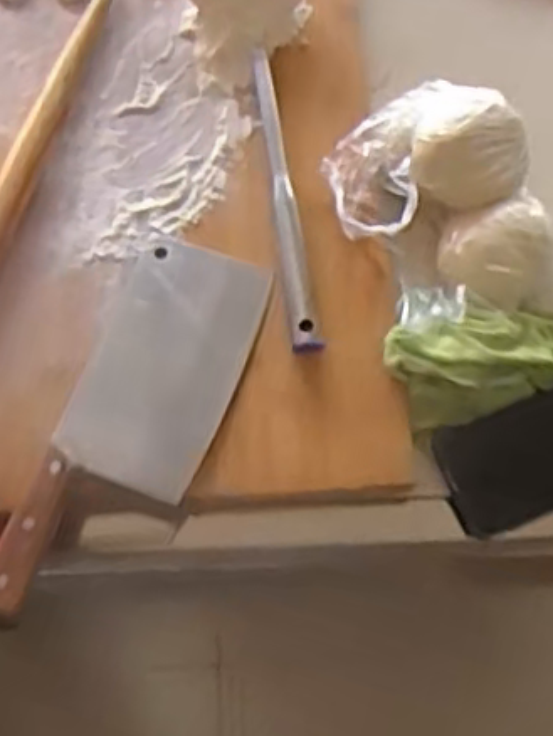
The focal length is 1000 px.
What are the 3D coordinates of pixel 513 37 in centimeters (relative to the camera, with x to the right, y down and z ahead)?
(20.3, -28.3, 86.8)

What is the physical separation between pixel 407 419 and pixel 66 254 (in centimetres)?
27.6

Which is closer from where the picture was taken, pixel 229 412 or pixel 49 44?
pixel 229 412

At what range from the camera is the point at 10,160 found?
74.7 centimetres

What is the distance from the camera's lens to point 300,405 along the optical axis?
70.2 cm

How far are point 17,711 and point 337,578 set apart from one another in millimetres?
455

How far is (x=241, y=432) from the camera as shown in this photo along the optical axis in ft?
2.28

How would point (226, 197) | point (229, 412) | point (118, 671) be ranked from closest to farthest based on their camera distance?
point (229, 412) → point (226, 197) → point (118, 671)

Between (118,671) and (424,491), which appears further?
(118,671)

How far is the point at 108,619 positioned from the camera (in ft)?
4.18

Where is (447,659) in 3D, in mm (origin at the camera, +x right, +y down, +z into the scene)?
(223, 380, 1296)

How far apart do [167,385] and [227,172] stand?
0.611 feet

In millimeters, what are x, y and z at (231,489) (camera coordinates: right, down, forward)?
(-31, 84, 684)

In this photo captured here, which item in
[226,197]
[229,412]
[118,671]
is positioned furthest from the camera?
[118,671]

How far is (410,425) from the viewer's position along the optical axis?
695 mm

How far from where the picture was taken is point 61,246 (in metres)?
0.74

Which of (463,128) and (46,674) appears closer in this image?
(463,128)

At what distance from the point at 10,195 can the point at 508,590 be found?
85.8 cm

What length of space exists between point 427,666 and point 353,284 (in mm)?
735

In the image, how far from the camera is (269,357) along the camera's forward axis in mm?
708

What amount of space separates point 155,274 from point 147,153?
10.6 cm

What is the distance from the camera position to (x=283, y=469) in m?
0.69

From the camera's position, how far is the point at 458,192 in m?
0.75
